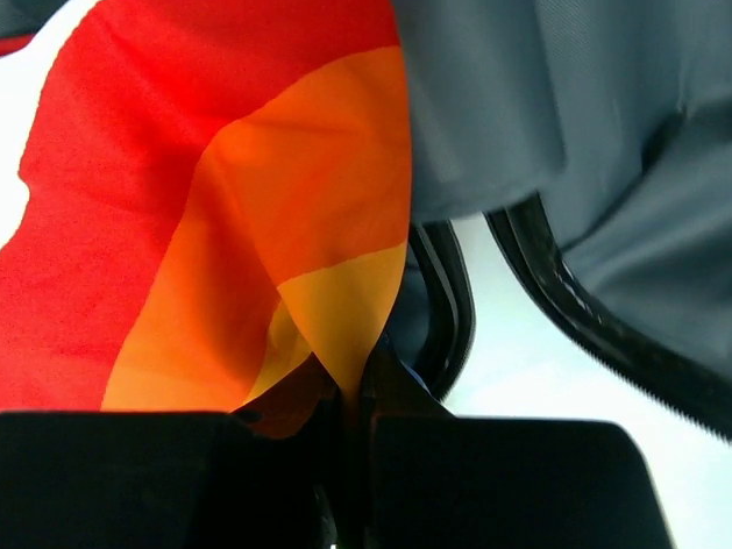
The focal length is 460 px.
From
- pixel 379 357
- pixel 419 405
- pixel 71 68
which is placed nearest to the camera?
pixel 419 405

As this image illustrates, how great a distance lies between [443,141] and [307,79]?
40mm

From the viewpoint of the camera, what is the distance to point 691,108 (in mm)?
156

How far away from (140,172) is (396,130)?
0.082 meters

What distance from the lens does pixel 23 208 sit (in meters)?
0.155

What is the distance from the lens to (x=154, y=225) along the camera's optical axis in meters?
0.150

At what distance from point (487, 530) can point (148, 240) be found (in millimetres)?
149

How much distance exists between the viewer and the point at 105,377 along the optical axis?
16.7 cm

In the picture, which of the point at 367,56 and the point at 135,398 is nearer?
the point at 367,56

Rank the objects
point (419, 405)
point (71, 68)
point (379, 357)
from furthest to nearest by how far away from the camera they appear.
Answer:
point (71, 68) → point (379, 357) → point (419, 405)

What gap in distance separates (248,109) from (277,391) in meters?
0.083

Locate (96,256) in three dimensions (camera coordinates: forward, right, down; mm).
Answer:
(156, -92, -6)

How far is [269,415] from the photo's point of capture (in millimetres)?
73

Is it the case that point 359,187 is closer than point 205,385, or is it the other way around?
point 359,187

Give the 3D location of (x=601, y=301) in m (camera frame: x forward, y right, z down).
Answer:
(0.174, 0.091, 0.011)

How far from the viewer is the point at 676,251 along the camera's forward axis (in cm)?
16.2

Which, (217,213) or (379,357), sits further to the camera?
(217,213)

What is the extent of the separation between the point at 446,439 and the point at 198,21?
12.9 cm

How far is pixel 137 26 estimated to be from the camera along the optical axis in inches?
4.96

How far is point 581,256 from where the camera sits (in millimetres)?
167

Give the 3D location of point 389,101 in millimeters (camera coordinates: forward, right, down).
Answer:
(123, 6, -47)

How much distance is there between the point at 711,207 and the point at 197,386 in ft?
0.621

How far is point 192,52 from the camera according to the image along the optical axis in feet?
0.410
